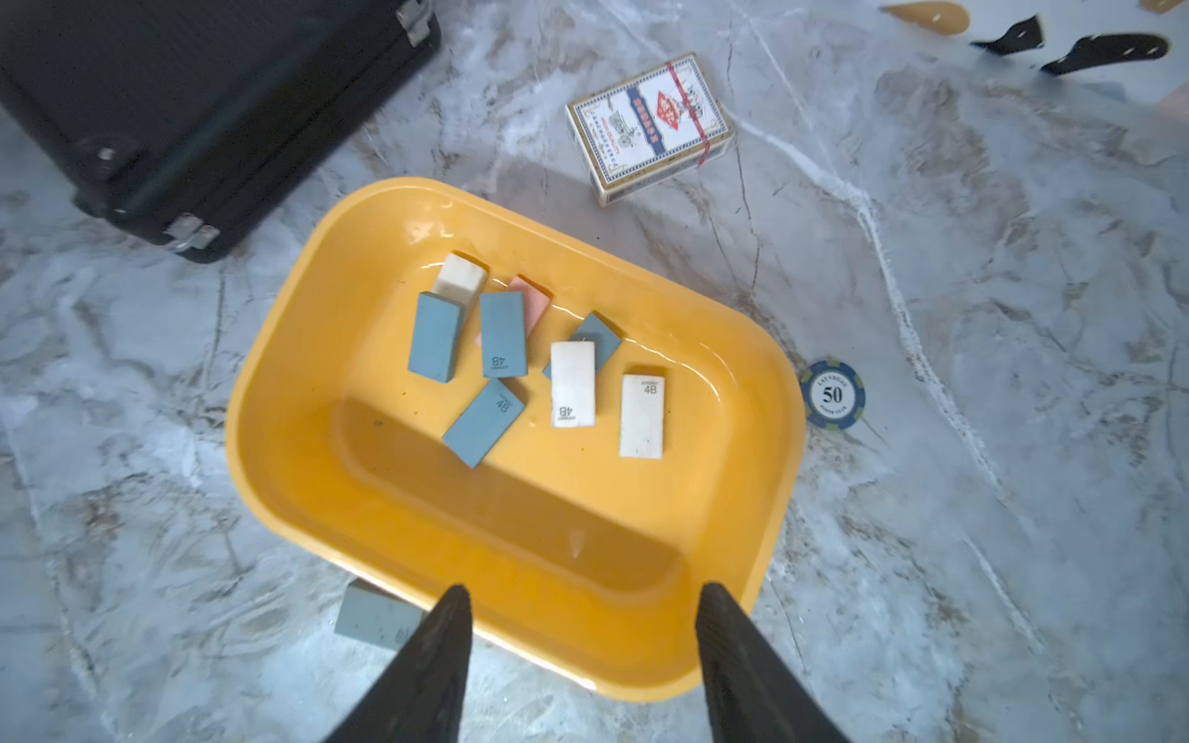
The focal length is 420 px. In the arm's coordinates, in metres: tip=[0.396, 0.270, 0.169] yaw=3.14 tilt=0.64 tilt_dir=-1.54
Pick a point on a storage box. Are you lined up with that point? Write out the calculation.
Storage box: pixel (288, 386)
Going straight down, the gripper lands at: (594, 512)
Gap right in the image ≈ -0.150 m
Gap up in the image ≈ 0.061 m
Image right, in the arm's axes = (cos(yaw), sin(yaw)) = (cos(3.14), sin(3.14)) = (-1.000, 0.002)
Image up, in the arm's axes = (-sin(yaw), cos(yaw)) = (-0.002, -1.000)
Move = gap right * image right + gap up * image up = -0.150 * (-1.000, 0.002) + 0.061 * (-0.002, -1.000) = (0.150, -0.061) m
Goal = tip + move = (0.396, 0.270) + (0.150, -0.061) = (0.546, 0.209) m
Distance to move = sqrt(0.150^2 + (-0.061)^2) = 0.162 m
Lined up (within 0.02 m)? 0.162 >= 0.02, so no
